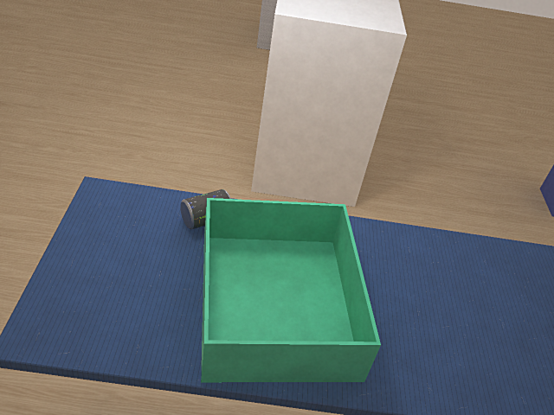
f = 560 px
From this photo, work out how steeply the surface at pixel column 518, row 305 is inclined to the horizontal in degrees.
0 degrees
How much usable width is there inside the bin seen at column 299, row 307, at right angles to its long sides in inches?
12.0 in
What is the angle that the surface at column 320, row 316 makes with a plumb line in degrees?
90 degrees
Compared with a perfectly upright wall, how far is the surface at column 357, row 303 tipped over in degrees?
0 degrees
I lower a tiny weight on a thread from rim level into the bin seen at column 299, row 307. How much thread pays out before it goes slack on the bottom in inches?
4.7 in
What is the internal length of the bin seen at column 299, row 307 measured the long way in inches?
14.5 in
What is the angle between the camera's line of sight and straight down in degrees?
48 degrees
